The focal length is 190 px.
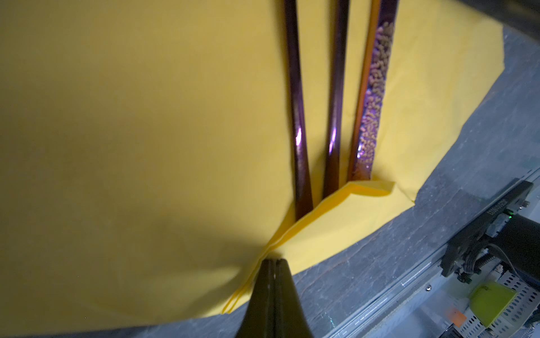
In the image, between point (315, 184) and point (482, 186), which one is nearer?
point (315, 184)

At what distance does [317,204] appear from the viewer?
9.3 cm

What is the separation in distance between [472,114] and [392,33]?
114mm

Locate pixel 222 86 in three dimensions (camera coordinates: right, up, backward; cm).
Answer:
(-1.5, 2.1, -5.4)

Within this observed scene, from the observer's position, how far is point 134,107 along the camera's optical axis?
4.8 centimetres

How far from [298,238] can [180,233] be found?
51mm

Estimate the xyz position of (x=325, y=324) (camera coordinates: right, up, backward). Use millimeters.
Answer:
(43, -126, -158)

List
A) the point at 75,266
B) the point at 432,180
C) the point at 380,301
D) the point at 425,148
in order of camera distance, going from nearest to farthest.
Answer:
the point at 75,266 < the point at 425,148 < the point at 432,180 < the point at 380,301

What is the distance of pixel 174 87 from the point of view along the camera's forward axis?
50mm

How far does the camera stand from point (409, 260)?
0.627ft

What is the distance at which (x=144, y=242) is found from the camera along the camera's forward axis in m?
0.061

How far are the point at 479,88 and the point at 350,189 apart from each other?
0.113 meters

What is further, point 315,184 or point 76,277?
point 315,184

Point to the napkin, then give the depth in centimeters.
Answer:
(146, 117), 4.9 centimeters

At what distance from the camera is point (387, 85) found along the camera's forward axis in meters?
0.082

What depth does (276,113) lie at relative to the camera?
6.5cm

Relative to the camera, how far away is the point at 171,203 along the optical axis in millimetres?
60

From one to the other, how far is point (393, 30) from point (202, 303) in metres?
0.128
